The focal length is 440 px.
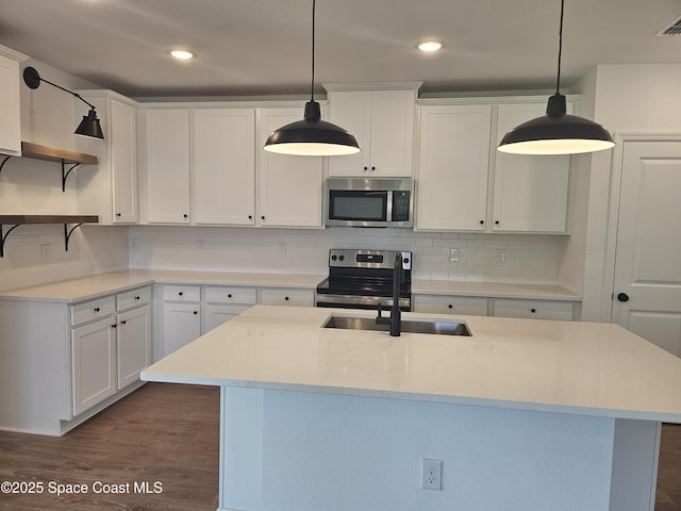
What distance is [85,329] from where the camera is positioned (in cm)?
292

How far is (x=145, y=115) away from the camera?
3.88 metres

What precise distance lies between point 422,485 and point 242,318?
1.17m

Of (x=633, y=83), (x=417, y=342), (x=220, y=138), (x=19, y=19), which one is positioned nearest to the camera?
(x=417, y=342)

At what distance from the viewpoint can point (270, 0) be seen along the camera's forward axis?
7.53ft

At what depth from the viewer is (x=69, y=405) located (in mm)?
2812

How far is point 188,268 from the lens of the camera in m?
4.28

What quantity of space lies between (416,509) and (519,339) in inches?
33.5

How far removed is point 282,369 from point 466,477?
814 millimetres

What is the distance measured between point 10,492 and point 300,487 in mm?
1622

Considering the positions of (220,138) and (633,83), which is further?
(220,138)

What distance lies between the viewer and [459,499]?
1.68 meters

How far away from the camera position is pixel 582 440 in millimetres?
1601

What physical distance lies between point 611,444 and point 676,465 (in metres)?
1.56

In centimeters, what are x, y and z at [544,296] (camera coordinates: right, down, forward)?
(151, 30, 328)

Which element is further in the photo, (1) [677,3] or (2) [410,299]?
(2) [410,299]

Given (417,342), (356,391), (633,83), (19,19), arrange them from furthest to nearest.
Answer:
(633,83), (19,19), (417,342), (356,391)

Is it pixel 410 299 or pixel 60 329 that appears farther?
pixel 410 299

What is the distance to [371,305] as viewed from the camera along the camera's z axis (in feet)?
11.1

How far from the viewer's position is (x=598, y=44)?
8.96 ft

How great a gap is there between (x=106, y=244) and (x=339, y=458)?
10.6ft

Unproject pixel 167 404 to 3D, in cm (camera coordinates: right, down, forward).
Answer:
(-130, 111, 333)

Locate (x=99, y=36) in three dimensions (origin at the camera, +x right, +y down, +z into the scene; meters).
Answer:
(-1.52, -1.37, 2.79)
